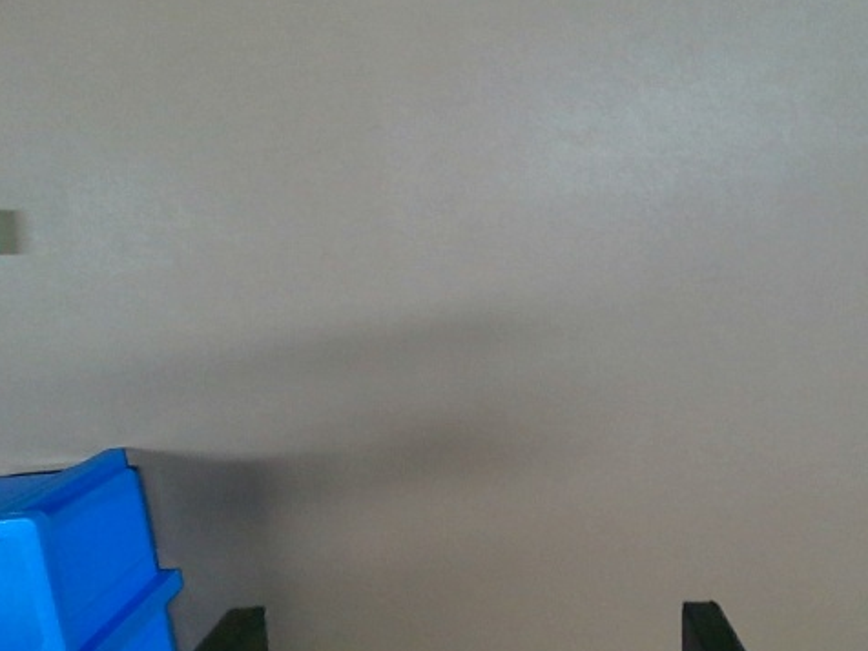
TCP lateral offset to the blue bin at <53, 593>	Left 30.5 centimetres.
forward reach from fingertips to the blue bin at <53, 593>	30.1 centimetres.
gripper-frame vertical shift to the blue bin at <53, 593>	Down 13.4 centimetres.
